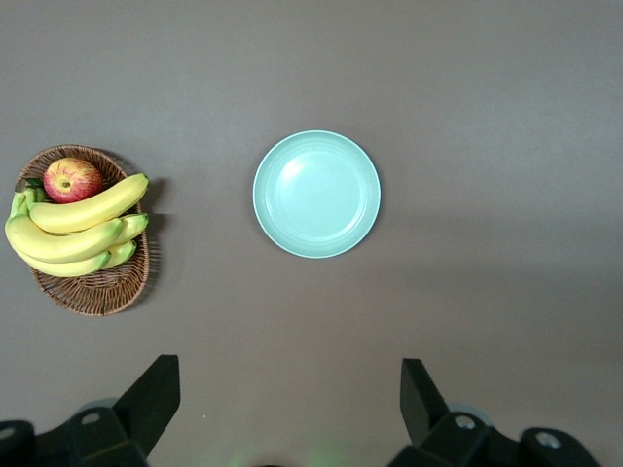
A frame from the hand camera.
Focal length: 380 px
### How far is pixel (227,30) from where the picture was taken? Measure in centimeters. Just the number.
57.1

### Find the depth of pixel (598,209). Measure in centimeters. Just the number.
60.5

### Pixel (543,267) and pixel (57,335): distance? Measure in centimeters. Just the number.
85.2

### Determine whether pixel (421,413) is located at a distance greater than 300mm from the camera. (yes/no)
no

